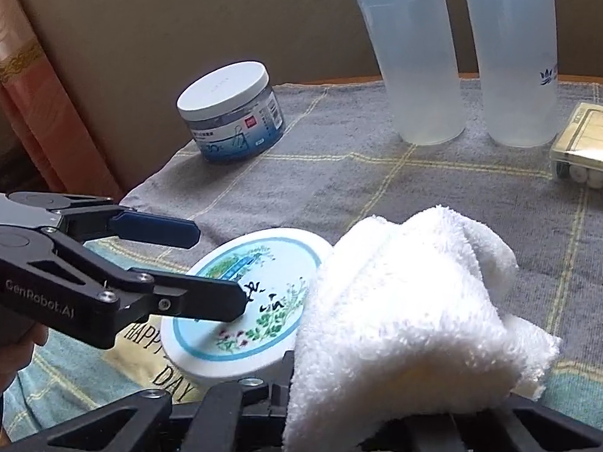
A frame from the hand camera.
**In this picture, how far from the camera is the small white-lidded jar at (232, 113)? Measure in millimetres. Reply in plain English.**
Around 420 millimetres.

**Is the small white-lidded jar at (232, 113) small enough across to fit a 200 millimetres opening?**
Yes.

**What's the depth to the white towel? Measure in millimetres. Reply in plain English.**
Roughly 83 millimetres.

**Quick check: how far is the small white-lidded jar at (232, 113) from the white towel at (405, 328)? Measure in millimetres. Reply in plain English.**
Roughly 384 millimetres in a straight line.

